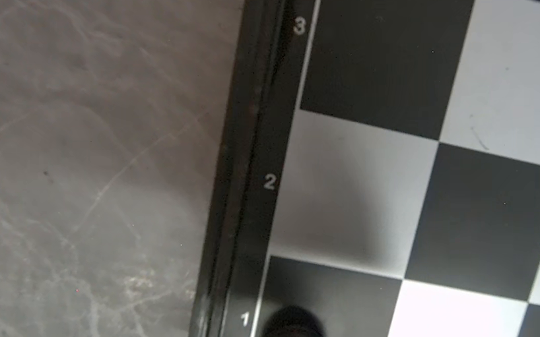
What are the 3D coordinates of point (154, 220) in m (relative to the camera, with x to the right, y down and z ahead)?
(-0.032, 0.013, 0.139)

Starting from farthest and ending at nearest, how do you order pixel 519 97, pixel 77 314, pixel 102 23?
pixel 77 314 → pixel 102 23 → pixel 519 97

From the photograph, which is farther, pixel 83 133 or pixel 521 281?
pixel 83 133

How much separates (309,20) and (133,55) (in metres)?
0.05

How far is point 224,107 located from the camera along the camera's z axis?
12.8 centimetres

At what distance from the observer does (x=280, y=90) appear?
0.344ft

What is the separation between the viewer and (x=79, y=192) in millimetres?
138

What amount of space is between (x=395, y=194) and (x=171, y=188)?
0.212 ft

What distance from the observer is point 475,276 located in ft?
0.37

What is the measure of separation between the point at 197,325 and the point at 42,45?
0.262 ft

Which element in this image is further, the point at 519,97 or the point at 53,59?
the point at 53,59

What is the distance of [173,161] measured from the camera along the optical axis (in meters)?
0.13

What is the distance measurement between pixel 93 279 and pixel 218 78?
68 mm

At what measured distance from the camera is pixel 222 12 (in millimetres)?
121

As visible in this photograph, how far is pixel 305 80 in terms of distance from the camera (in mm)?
104

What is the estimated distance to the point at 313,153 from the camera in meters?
0.11

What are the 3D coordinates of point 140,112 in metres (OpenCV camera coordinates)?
(-0.034, -0.015, 0.130)

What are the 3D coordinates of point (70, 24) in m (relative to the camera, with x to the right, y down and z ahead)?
(-0.051, -0.036, 0.126)

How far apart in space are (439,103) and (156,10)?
0.08 metres

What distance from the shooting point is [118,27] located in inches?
4.92

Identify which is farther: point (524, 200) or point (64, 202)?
point (64, 202)

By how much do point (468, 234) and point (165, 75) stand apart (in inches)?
3.57

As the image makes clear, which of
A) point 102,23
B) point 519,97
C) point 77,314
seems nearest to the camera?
point 519,97
